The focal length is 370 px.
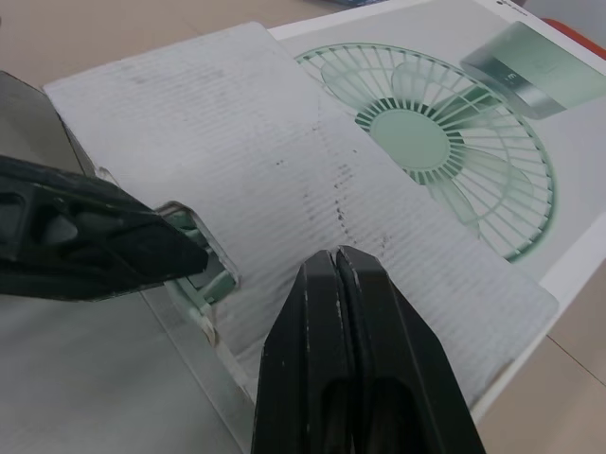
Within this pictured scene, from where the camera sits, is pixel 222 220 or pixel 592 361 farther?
pixel 592 361

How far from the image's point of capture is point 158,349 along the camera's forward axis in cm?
15.1

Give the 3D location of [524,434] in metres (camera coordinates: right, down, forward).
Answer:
(0.097, 0.090, 0.159)

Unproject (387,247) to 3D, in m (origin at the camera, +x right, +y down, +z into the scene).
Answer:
(0.025, 0.006, 0.107)

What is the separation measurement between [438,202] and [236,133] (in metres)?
0.069

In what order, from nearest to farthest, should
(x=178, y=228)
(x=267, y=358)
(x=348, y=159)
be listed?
(x=267, y=358)
(x=178, y=228)
(x=348, y=159)

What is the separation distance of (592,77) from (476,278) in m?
0.146

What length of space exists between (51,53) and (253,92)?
0.196 m

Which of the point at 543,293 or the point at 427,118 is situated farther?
the point at 427,118

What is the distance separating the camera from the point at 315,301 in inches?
2.93

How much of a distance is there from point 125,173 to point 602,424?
0.222 metres

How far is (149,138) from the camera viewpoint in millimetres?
114

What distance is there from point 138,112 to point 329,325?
94 mm

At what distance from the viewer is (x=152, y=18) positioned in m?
0.283

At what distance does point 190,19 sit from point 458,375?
0.312 m

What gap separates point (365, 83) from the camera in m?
0.145

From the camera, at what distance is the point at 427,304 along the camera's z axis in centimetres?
9.9

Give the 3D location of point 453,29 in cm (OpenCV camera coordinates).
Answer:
(7.4, -9.7, 17.9)

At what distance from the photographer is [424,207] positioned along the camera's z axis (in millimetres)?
117

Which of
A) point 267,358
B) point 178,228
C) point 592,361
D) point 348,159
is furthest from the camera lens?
point 592,361

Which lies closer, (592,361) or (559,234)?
(559,234)

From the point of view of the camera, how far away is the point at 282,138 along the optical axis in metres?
0.123

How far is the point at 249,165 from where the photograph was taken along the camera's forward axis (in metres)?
0.115
